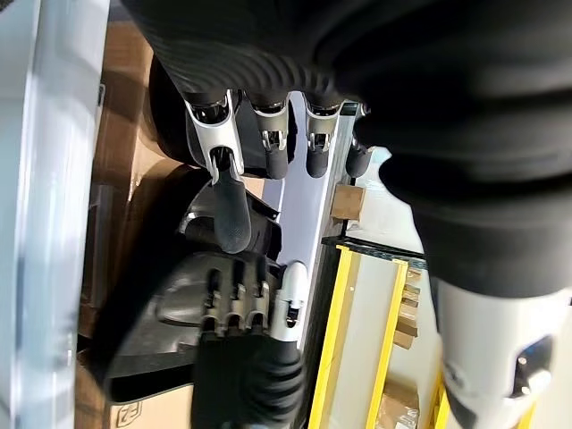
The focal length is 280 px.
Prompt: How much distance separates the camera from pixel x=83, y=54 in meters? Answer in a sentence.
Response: I'd estimate 0.145 m.

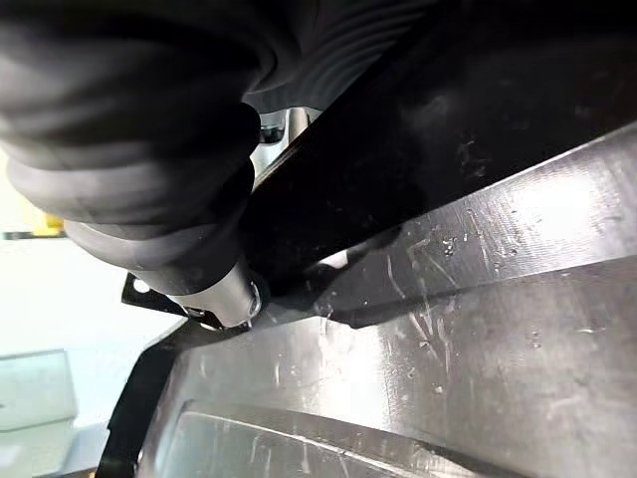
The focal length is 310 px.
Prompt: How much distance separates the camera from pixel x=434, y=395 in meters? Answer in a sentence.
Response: I'd estimate 0.086 m.

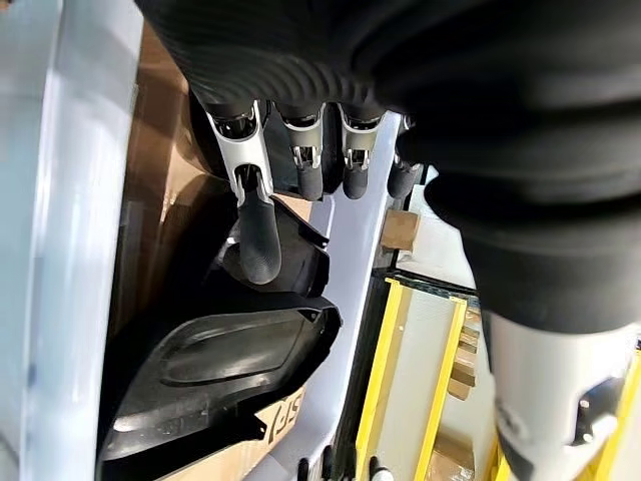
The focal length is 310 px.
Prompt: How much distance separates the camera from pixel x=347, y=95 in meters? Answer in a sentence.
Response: I'd estimate 0.081 m.

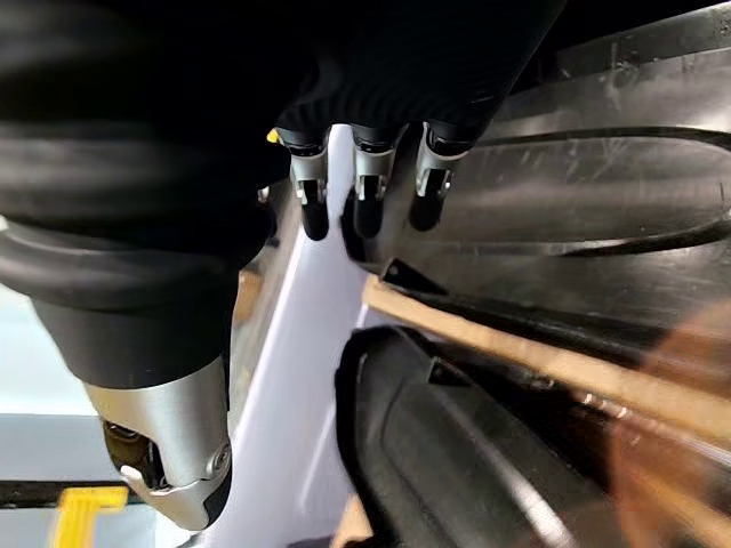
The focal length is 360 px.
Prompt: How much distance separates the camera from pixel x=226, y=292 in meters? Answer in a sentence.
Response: I'd estimate 0.069 m.

